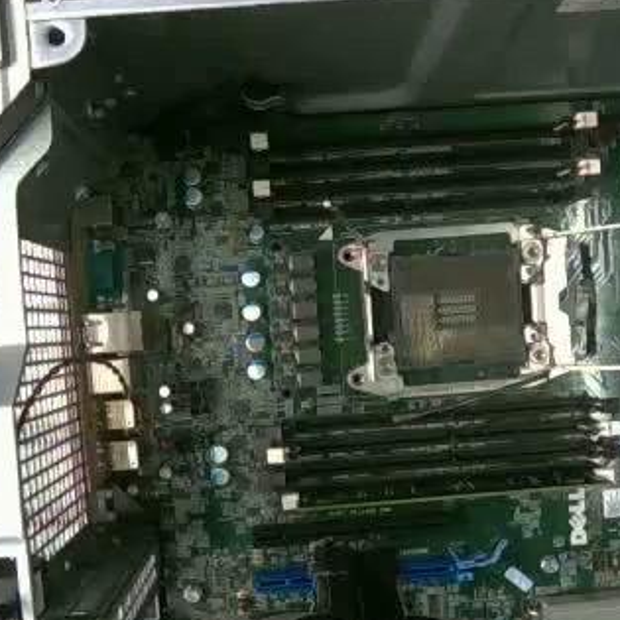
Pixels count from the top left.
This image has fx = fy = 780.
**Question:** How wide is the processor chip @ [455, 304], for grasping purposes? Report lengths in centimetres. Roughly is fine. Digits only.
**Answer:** 6

